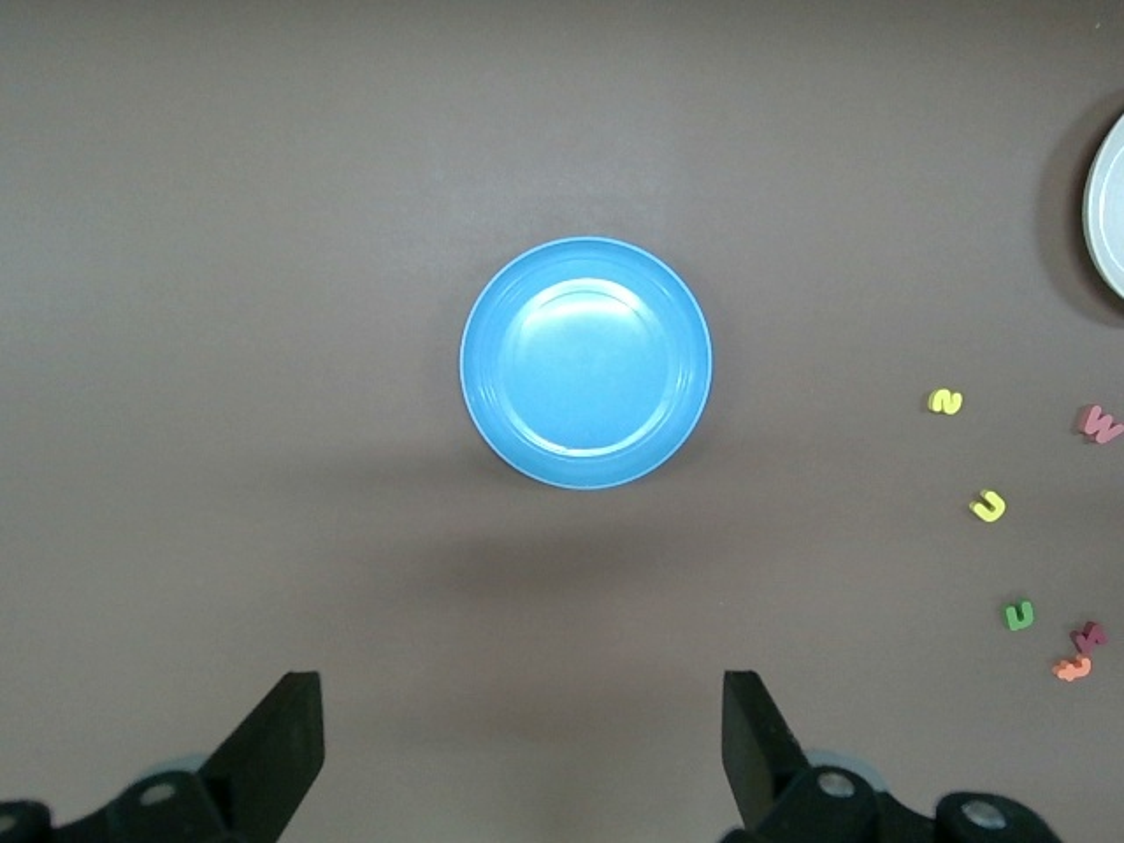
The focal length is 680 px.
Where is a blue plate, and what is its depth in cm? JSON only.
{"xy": [587, 341], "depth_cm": 54.7}
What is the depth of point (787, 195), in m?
0.543
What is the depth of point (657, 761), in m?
0.611
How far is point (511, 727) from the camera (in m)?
0.600
